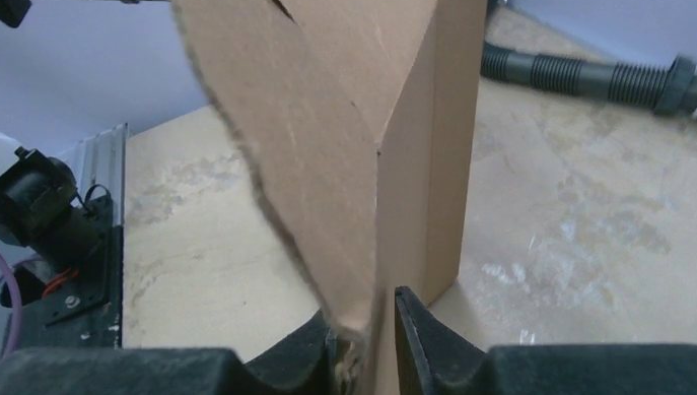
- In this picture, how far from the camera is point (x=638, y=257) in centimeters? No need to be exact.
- Roughly 39 cm.
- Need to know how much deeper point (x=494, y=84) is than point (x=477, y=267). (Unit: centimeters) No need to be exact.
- Roughly 20 cm.
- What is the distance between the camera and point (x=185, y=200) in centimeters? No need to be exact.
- Roughly 61 cm.
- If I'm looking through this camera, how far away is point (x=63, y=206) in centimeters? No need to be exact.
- Roughly 51 cm.
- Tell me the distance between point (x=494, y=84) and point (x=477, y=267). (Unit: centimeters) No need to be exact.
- Roughly 32 cm.
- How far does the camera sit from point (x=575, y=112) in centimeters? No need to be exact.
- Roughly 54 cm.
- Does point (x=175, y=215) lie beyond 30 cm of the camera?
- Yes.
